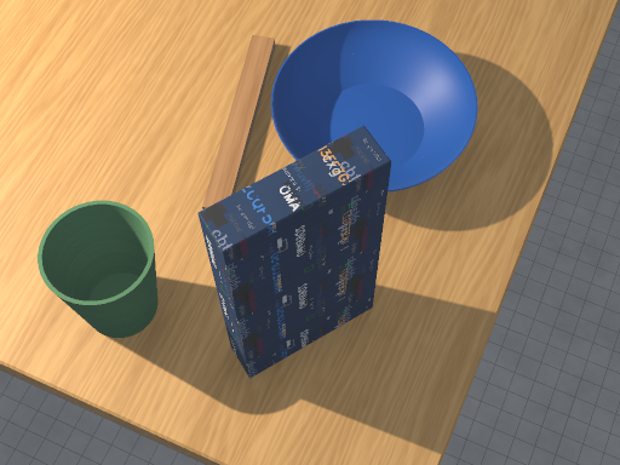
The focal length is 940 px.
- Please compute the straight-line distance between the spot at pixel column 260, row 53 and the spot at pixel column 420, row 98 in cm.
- 14.7 centimetres
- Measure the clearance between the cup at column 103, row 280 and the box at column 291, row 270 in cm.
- 5.4 centimetres
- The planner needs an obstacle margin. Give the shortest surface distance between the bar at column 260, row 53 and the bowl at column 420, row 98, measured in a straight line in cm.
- 3.1 centimetres
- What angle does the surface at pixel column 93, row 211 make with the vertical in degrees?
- 8°
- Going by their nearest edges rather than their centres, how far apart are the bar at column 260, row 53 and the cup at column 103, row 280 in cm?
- 7.0 centimetres
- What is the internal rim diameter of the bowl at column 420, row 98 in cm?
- 16.6 centimetres
